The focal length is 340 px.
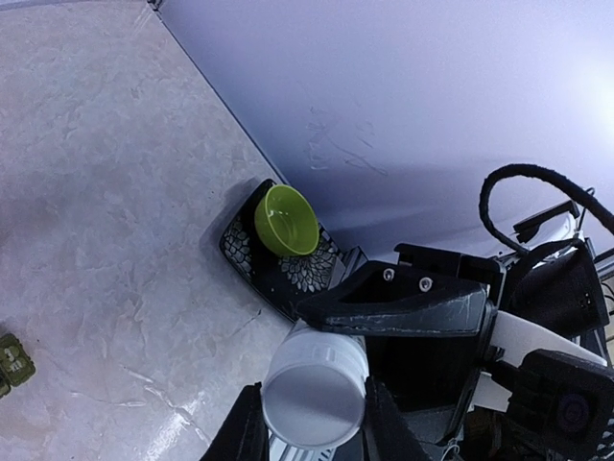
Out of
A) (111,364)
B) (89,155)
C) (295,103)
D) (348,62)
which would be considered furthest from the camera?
(295,103)

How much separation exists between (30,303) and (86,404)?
4.25 inches

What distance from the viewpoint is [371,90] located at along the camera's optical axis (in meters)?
0.575

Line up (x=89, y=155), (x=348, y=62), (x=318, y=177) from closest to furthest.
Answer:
(x=89, y=155)
(x=348, y=62)
(x=318, y=177)

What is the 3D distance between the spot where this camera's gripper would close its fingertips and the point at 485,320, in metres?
0.086

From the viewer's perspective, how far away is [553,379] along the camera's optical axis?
0.311 feet

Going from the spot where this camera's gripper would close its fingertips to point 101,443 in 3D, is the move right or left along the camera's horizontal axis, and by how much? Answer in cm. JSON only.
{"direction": "left", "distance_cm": 19.4}

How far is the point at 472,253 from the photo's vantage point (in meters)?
0.656

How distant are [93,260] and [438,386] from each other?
0.336 metres

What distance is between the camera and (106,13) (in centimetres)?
44.0

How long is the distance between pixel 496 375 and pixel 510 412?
0.026 m

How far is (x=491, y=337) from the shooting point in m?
0.147

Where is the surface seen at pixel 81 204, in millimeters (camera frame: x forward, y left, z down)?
(319, 253, -30)

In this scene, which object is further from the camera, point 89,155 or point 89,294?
point 89,155

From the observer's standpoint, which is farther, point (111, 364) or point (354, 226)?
point (354, 226)

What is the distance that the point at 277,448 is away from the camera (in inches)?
14.62

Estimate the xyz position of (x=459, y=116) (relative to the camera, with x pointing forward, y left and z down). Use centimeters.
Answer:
(54.1, -26.9, -20.4)

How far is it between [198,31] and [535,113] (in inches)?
27.34

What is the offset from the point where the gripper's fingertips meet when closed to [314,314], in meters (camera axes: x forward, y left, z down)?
(0.011, -0.001, -0.025)

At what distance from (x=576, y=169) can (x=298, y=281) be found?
1.827 feet

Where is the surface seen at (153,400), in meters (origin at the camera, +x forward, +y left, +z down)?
(0.293, 0.159, 0.174)

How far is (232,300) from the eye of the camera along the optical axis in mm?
432

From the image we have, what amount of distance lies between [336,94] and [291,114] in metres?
0.103

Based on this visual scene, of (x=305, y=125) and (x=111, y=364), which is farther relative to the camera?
(x=305, y=125)

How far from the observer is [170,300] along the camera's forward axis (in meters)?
0.362

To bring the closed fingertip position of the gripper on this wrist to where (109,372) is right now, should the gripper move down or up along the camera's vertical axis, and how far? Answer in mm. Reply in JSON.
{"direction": "down", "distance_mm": 87}

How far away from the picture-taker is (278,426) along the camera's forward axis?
0.268 ft
